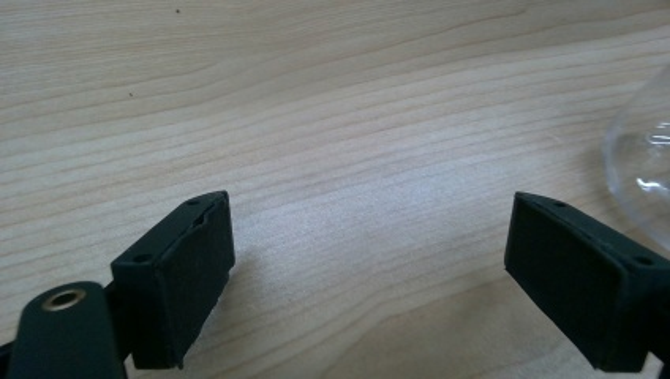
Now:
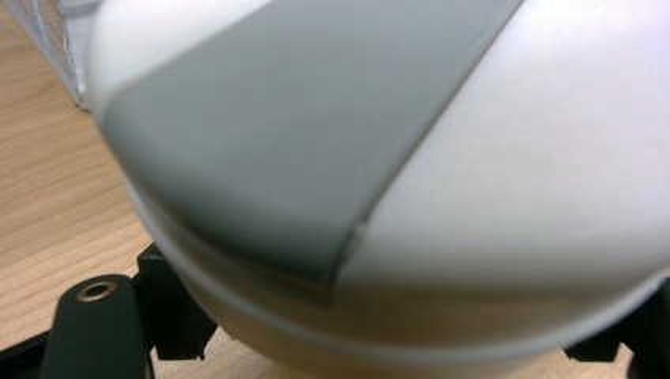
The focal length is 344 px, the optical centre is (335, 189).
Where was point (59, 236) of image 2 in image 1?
[358, 77]
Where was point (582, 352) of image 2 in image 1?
out of view
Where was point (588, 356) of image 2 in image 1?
out of view
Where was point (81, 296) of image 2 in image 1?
on the gripper
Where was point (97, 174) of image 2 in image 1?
[377, 28]
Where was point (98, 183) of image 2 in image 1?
[381, 37]
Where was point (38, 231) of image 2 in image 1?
[336, 69]
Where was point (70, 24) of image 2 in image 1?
out of view
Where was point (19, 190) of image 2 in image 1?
[305, 30]
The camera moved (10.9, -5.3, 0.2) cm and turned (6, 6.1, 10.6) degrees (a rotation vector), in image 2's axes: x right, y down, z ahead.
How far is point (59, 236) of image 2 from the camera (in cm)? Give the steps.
Match in image 1: (358, 77)
Lens distortion: small
Corrected for the turn = (358, 77) rotated by (-6, -6.1, -10.6) degrees = (304, 116)
Shift in x = 304 - 59 = 245 px
Pixels from centre = 304 - 335 = -31 px
Depth = (focal length × move right - pixels from centre × move ahead) / shift = (344 × 10.9 - (-31) × 0.2) / 245 = (3749.6 - (-6.2)) / 245 = 3755.8 / 245 = 15.3 cm
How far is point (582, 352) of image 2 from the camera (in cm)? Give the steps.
Match in image 1: out of view, so can't triangulate
Depth by eye ≈ 7.2 cm
